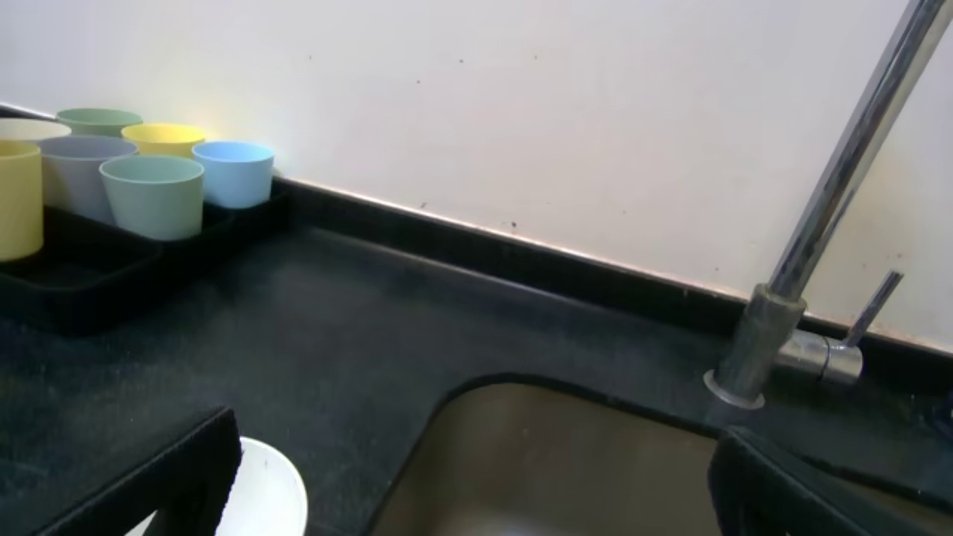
Distance, please: fingertips to the green cup at 146,191. (Unit: centimeters)
40.4 centimeters
Do you know how far the fingertips are from the faucet? (Unit: centimeters)
34.8 centimeters
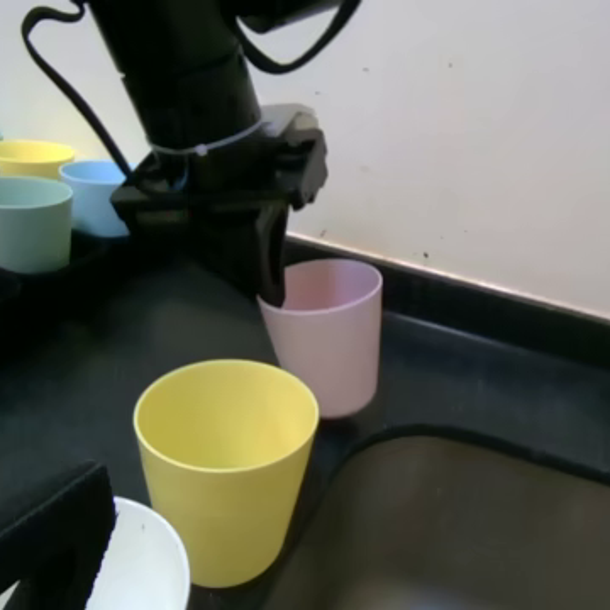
Distance, please: fingertips to the green cup at 38,243. (Unit: centimeters)
41.0 centimeters
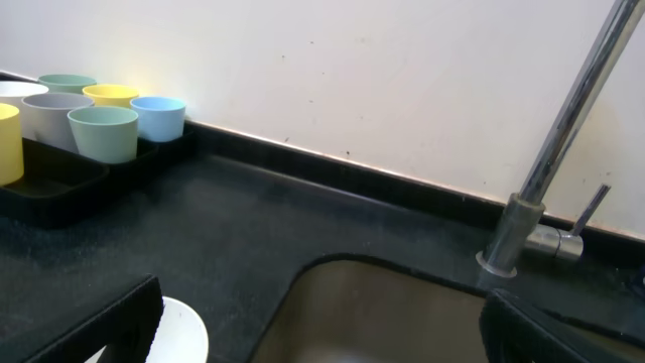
Distance, please: fingertips to the faucet. (Unit: centimeters)
34.8 centimeters
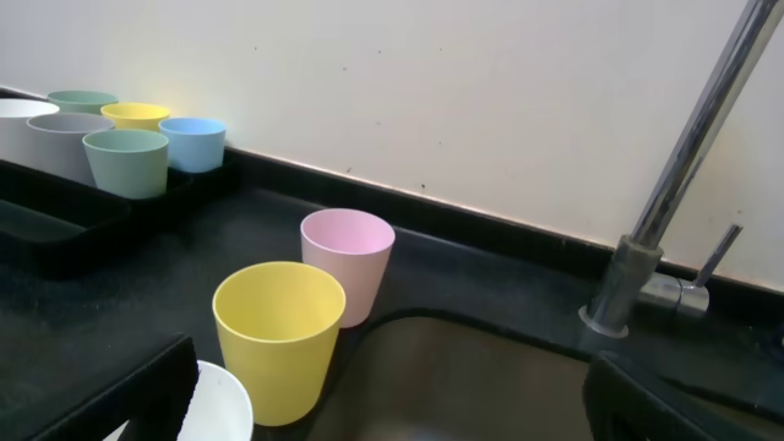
Distance, please: fingertips to the pink cup at 347,234. (Unit: centimeters)
26.4 centimeters
